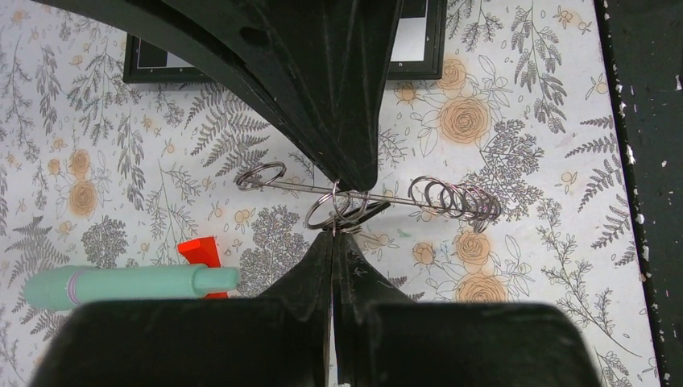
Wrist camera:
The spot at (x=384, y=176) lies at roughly 30 centimeters from the camera.
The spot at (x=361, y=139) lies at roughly 14 centimeters from the camera.
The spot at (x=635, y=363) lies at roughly 25 centimeters from the camera.
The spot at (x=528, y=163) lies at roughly 28 centimeters from the camera.
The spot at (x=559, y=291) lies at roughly 27 centimeters from the camera.
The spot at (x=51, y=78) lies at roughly 41 centimeters from the camera.
